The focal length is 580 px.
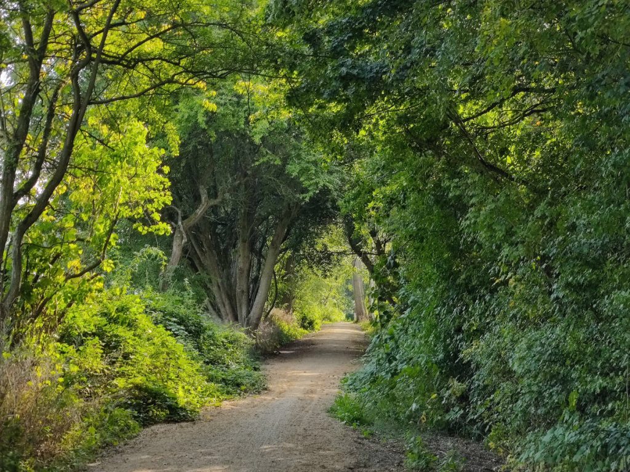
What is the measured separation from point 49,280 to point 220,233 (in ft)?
58.2

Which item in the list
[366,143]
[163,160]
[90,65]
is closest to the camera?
[90,65]

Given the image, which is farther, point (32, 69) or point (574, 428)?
point (32, 69)

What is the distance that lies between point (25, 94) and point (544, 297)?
21.7ft

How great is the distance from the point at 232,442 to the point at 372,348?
18.9 feet

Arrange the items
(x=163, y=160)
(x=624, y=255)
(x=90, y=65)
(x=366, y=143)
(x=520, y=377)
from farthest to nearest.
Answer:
(x=163, y=160), (x=366, y=143), (x=90, y=65), (x=520, y=377), (x=624, y=255)

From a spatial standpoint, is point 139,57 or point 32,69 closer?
point 32,69

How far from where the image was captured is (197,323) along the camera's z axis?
1616 cm

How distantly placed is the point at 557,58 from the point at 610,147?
1.01 m

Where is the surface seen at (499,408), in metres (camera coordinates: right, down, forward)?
(2.30, 2.15, 7.21)

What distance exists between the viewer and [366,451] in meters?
8.18

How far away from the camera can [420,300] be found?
395 inches

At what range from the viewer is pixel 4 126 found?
272 inches

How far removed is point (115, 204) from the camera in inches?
342

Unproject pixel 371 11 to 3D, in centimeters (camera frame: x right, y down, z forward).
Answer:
(71, -285, 735)

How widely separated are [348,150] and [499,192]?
808 centimetres

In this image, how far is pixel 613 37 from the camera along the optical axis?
4.23 metres

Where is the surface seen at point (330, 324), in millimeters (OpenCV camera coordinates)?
(1566, 9171, 60250)

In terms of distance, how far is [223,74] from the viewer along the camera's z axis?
852 cm

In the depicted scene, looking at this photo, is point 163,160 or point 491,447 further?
point 163,160

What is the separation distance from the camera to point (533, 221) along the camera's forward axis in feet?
20.9

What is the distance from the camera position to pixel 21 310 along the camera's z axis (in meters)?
7.55

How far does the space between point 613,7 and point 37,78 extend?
6.26 metres
